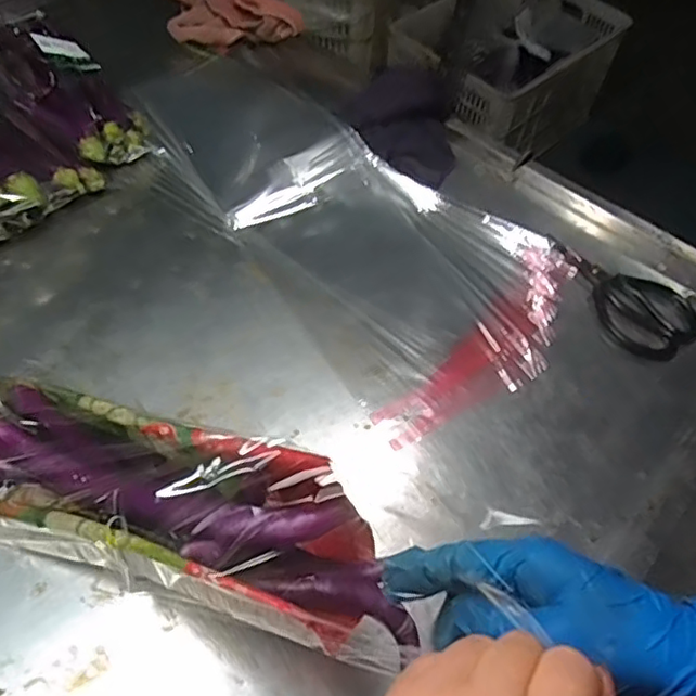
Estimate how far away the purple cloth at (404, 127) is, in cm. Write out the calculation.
Endpoints: (371, 80), (454, 167)
Physical size: about 14.7 cm
Size in the image = sqrt((454 - 371)^2 + (167 - 80)^2) = 120 px
Focal length: about 650 px
Depth = focal length * physical size / size in the image = 650 * 14.7 / 120 = 79.6 cm
